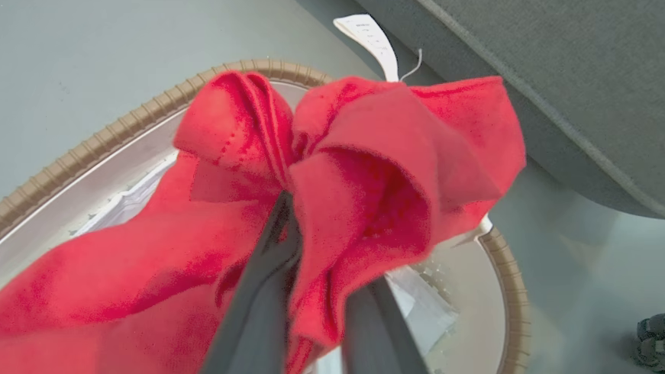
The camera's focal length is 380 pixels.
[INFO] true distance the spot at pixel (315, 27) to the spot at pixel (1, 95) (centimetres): 31.1
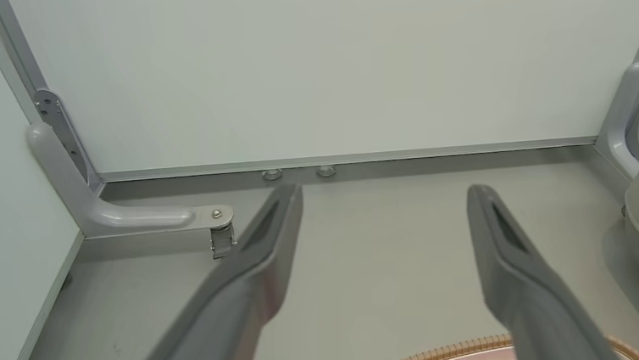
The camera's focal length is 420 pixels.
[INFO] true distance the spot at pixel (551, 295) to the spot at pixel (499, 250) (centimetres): 1.4
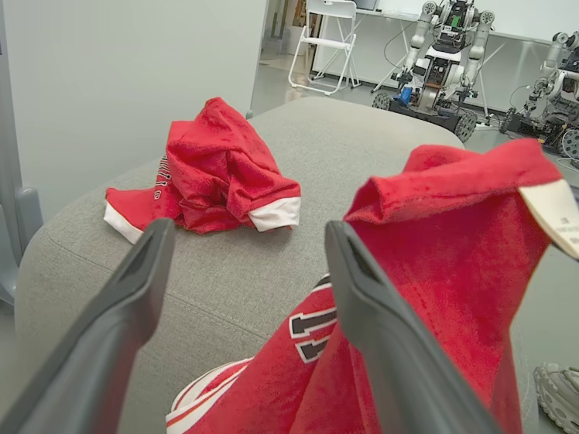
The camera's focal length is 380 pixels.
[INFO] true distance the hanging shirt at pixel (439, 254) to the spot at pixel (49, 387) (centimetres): 12.7
